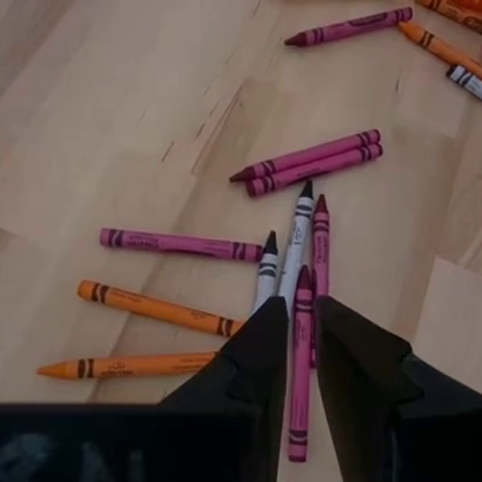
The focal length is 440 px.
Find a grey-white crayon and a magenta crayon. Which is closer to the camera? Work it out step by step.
Grey-white crayon: pixel (461, 75), depth ≈ 27.6 cm
Magenta crayon: pixel (277, 165), depth ≈ 23.7 cm
Compare the depths: 23.7 < 27.6
Closer to the camera: magenta crayon
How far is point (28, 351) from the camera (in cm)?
19.6
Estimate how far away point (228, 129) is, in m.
0.245
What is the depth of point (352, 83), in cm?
26.8
